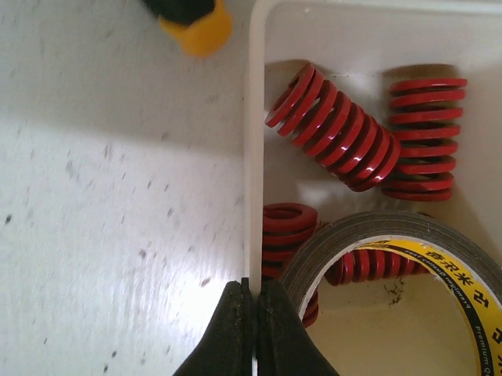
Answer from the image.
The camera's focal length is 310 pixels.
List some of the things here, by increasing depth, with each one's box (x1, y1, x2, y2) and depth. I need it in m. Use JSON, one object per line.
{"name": "yellow and black object", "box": [143, 0, 232, 57], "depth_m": 0.109}
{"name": "roll of tape", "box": [281, 211, 502, 375], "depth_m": 0.110}
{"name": "red coil spring", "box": [265, 63, 401, 192], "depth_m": 0.119}
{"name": "red coil spring", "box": [262, 203, 318, 327], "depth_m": 0.127}
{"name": "red coil spring", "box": [325, 249, 428, 286], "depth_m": 0.131}
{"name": "red coil spring", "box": [382, 78, 467, 201], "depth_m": 0.134}

